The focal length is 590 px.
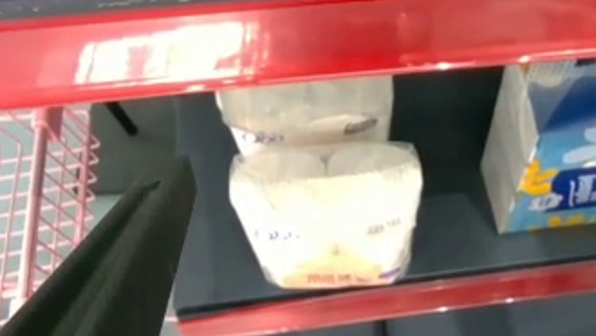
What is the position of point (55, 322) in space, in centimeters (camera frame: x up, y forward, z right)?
(-2.3, 9.0, -3.5)

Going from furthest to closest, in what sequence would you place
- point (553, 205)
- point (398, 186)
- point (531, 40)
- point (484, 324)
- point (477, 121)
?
1. point (484, 324)
2. point (477, 121)
3. point (553, 205)
4. point (398, 186)
5. point (531, 40)

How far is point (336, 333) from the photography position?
1.011 metres

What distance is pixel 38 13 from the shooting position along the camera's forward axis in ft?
0.885

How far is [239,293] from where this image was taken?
2.021 feet

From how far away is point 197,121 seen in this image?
71.6 cm

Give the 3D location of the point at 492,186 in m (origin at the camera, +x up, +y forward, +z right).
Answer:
(-0.021, 0.625, 0.213)

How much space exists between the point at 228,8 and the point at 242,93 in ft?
0.853

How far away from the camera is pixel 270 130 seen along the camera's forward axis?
516 mm

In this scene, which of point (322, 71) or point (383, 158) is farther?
point (383, 158)

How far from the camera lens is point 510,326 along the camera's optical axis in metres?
0.971

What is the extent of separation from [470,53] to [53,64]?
18.3 centimetres

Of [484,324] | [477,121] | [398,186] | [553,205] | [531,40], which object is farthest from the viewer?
[484,324]

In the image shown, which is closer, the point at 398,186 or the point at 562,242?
the point at 398,186

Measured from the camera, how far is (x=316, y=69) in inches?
10.62

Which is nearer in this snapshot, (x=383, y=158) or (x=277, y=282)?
(x=383, y=158)

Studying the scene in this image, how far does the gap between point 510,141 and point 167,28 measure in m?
0.374

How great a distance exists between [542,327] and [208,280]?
63.9 centimetres

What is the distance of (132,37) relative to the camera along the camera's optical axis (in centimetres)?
26.8

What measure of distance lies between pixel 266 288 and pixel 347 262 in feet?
0.367

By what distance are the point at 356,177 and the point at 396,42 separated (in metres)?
0.249

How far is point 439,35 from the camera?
0.258m

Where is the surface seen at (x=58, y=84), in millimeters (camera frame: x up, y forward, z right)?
(36, 281, -104)
